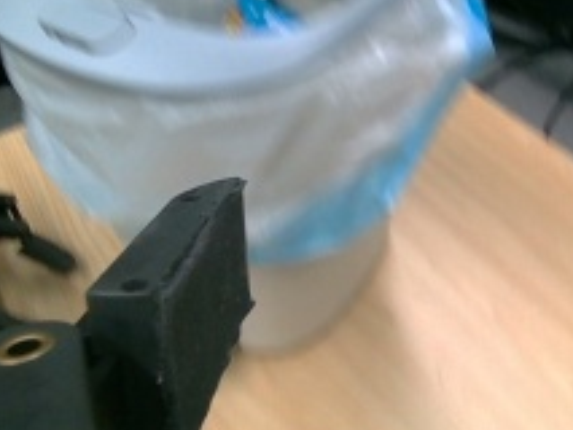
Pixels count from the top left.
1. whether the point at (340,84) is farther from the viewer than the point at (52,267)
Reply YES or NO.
NO
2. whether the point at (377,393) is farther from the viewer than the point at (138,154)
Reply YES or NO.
YES
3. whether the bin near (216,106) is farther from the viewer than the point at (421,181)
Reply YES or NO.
NO
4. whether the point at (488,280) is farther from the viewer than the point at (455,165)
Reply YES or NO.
NO
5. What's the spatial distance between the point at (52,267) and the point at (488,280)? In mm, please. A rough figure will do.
329
